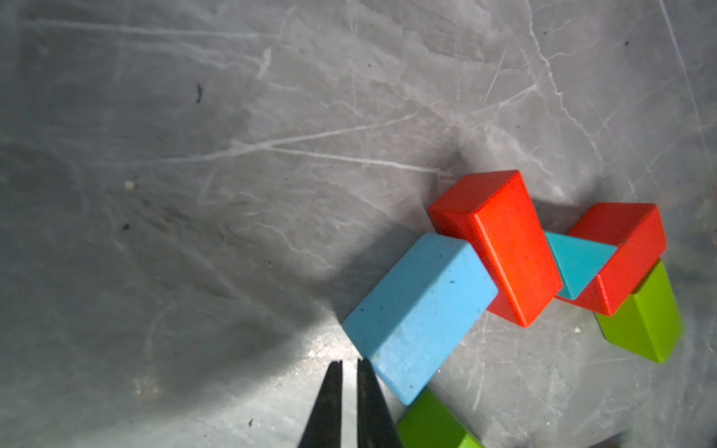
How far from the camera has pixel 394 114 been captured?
0.118 m

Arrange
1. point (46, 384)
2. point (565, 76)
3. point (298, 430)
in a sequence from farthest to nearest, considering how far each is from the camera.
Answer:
point (565, 76) → point (298, 430) → point (46, 384)

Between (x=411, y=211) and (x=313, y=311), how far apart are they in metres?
0.061

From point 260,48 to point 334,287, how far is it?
0.091 meters

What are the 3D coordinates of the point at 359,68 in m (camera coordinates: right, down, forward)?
(0.000, -0.061, 0.111)

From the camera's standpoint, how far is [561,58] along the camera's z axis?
150 mm

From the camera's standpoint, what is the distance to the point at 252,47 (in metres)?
0.096

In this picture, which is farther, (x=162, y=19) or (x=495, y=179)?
(x=495, y=179)

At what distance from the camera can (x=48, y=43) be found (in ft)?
0.256

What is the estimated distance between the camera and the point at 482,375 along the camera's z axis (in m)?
0.152

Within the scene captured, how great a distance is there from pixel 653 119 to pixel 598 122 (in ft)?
0.201

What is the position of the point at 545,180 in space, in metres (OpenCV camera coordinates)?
(0.108, -0.024, 0.155)

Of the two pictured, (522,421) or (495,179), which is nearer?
(495,179)

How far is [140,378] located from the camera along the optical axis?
0.095 m

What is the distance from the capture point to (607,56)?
6.44 inches

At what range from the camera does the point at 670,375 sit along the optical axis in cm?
23.0

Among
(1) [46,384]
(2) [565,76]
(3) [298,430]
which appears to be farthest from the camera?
(2) [565,76]

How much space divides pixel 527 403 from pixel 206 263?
0.198 metres

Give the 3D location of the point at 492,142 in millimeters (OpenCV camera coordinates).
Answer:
(70, -40, 139)

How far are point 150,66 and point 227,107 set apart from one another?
0.080 ft

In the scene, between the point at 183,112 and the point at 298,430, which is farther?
the point at 298,430

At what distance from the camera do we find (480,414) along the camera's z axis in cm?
15.5

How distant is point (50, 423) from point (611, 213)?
0.268 meters
